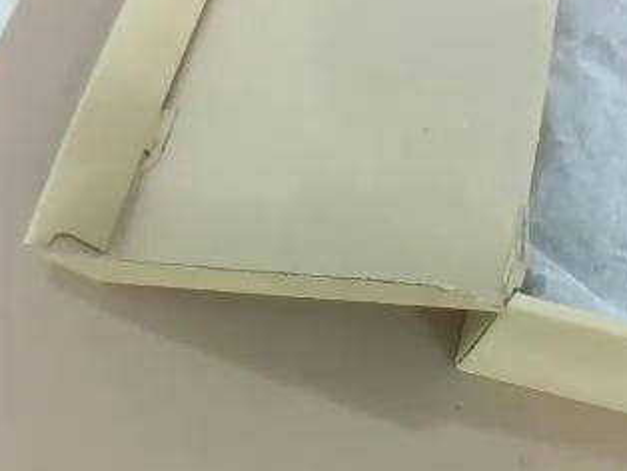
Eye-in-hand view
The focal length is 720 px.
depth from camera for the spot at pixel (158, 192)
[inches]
I'd say 14.2 in.
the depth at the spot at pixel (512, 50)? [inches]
10.0 in from the camera.
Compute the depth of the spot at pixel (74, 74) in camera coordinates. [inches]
The spot at pixel (74, 74) sits about 15.6 in away.
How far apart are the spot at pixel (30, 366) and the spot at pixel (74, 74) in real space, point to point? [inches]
Just about 6.6 in.
